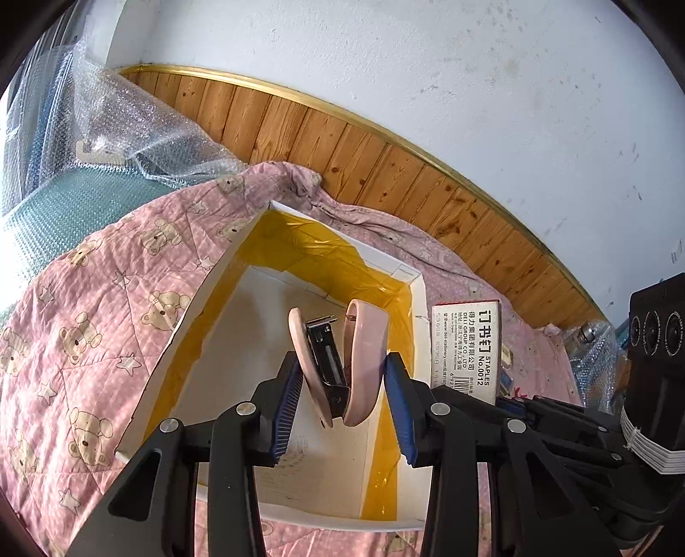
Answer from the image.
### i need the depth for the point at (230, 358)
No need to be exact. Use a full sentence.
The camera sees the point at (230, 358) at a depth of 276 millimeters.

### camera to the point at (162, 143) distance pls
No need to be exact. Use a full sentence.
The camera is separated from the point at (162, 143) by 396 millimeters.

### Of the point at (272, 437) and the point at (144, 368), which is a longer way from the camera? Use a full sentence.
Of the point at (272, 437) and the point at (144, 368), the one with the larger depth is the point at (144, 368).

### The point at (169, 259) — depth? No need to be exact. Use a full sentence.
Looking through the camera, the point at (169, 259) is about 304 millimeters away.

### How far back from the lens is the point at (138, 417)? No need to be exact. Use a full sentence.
The point at (138, 417) sits 117 millimeters from the camera.

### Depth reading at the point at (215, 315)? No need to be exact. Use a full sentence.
By my estimate, the point at (215, 315) is 274 millimeters from the camera.

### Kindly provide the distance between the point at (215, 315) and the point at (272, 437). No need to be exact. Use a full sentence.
The vector from the point at (215, 315) to the point at (272, 437) has a length of 239 millimeters.

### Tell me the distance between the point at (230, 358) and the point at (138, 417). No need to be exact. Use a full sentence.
The actual distance between the point at (230, 358) and the point at (138, 417) is close to 159 millimeters.

